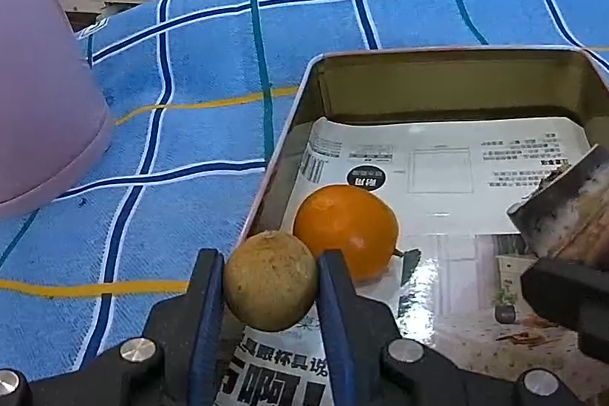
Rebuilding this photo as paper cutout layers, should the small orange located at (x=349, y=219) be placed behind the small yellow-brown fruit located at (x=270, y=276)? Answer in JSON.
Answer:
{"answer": "yes"}
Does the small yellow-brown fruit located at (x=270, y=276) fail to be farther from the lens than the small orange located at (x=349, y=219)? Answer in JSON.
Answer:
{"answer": "yes"}
